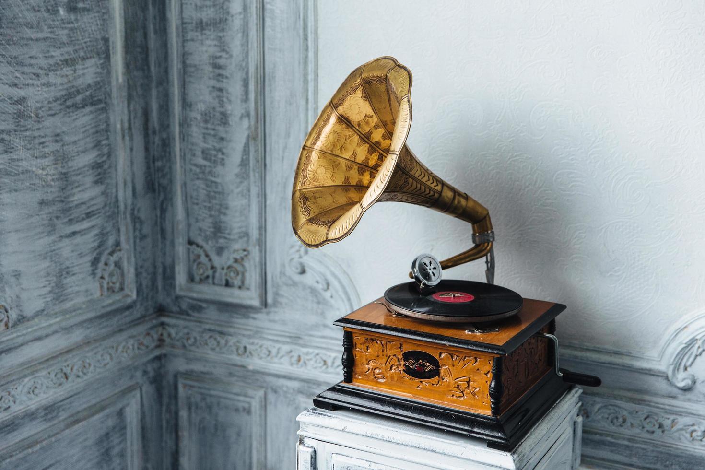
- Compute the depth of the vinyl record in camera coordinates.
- 1.78 m.
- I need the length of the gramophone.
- 0.71 m.
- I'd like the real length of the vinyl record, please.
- 0.25 m.
